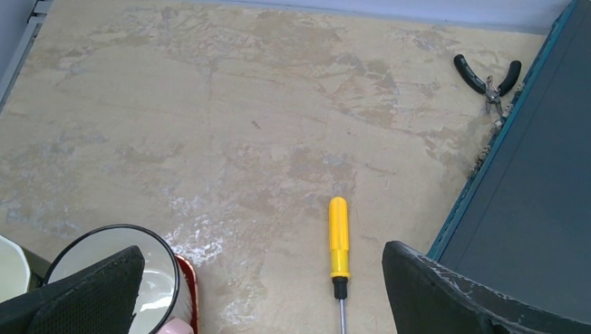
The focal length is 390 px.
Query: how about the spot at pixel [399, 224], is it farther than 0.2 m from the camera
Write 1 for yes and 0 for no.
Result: 1
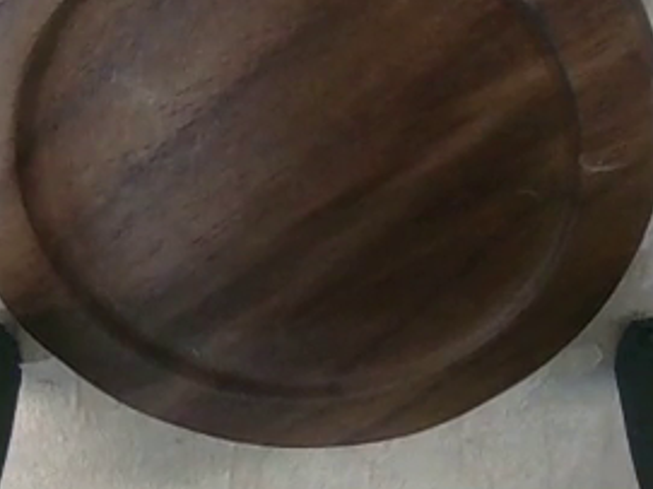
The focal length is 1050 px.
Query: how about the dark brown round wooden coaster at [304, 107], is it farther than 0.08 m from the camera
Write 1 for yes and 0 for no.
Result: 1
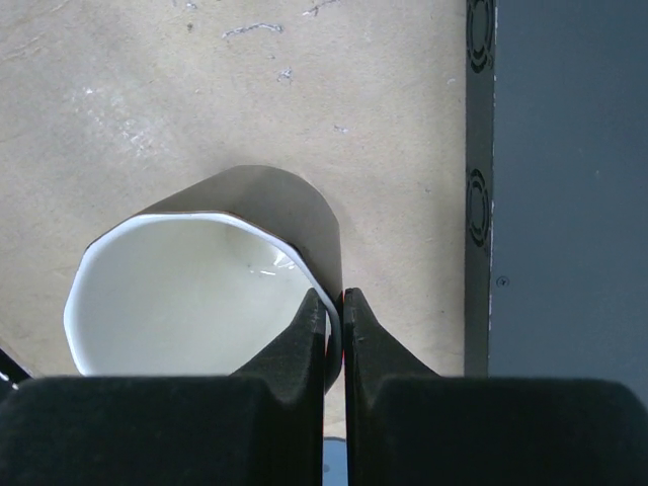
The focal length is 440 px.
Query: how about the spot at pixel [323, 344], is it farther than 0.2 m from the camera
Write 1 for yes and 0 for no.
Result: 0
